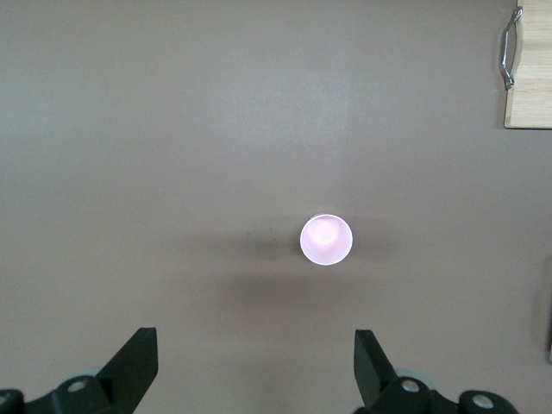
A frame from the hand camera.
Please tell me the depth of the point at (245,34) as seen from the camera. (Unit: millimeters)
The point at (245,34) appears at a camera distance of 534 millimeters.

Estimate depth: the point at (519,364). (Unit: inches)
Seen from the camera, the point at (519,364) lies at a depth of 23.1 inches.

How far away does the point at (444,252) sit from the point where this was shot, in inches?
From where the picture was taken, the point at (444,252) is about 22.3 inches away.

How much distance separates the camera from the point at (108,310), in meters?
Along the camera's viewing axis, the point at (108,310) is 0.613 meters out.

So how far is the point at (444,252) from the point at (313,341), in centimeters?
distance from the point at (444,252) to the point at (313,341) is roughly 27.7 centimeters

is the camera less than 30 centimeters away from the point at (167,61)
Nope.

